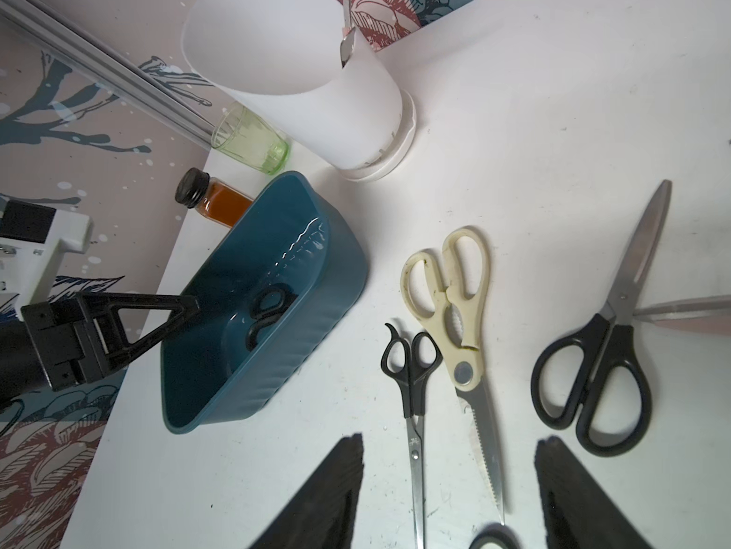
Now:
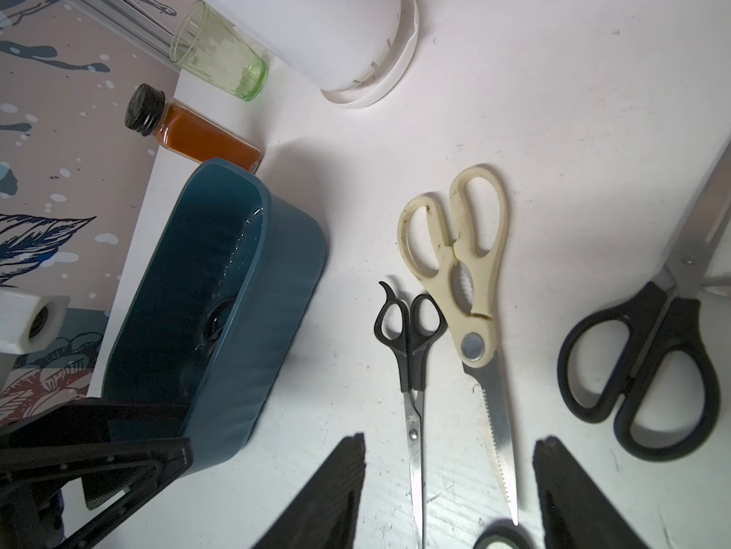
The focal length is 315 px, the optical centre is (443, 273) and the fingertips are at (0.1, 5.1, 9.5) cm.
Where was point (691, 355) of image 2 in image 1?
[629, 369]
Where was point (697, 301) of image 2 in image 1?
[631, 327]
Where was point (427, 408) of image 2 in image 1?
[426, 430]
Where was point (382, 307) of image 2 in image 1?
[387, 345]
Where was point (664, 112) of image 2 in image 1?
[600, 186]
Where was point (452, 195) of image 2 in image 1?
[444, 251]
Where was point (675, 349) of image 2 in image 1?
[618, 365]
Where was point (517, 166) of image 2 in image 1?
[495, 227]
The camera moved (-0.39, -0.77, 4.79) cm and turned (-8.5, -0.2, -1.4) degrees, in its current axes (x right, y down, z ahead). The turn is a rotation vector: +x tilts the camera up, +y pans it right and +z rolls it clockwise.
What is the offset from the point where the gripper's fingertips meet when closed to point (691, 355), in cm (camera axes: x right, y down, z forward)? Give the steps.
Same point in image 1: (629, 369)
Lens distortion: small
Corrected for the turn = (629, 369) rotated by (8.5, 0.2, 1.4) degrees = (622, 324)
Disparity in x = 622 − 691 = -69 px
Pixels from centre = 622 − 443 = 179 px
Depth = (focal length × move right − pixels from centre × move ahead) / disparity = (315 × (-0.39) − 179 × 4.79) / (-69) = (-122.85 − 857.41) / (-69) = -980.26 / (-69) = 14.2 cm
Right of the camera ≈ 11.2 cm
Down from the camera ≈ 3.5 cm
Offset = (right, down, depth) − fingertips = (11.2, 3.5, 14.2) − (0.1, 5.1, 9.5) = (11.1, -1.6, 4.7) cm
Would closing now pinch that exact spot? no
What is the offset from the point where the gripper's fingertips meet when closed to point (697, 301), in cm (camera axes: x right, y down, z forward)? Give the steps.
Same point in image 1: (631, 327)
Lens distortion: small
Corrected for the turn = (631, 327) rotated by (8.5, 0.2, 1.4) degrees = (629, 284)
Disparity in x = 629 − 697 = -68 px
Pixels from centre = 629 − 443 = 186 px
Depth = (focal length × move right − pixels from centre × move ahead) / disparity = (315 × (-0.39) − 186 × 4.79) / (-68) = (-122.85 − 890.94) / (-68) = -1013.79 / (-68) = 14.9 cm
Right of the camera = (x − centre x) × depth / focal length = (697 − 443) × 14.9 / 315 = 12.0 cm
Down from the camera = (y − centre y) × depth / focal length = (301 − 273) × 14.9 / 315 = 1.3 cm
Offset = (right, down, depth) − fingertips = (12.0, 1.3, 14.9) − (0.1, 5.1, 9.5) = (11.9, -3.8, 5.4) cm
Would closing now pinch that exact spot? no
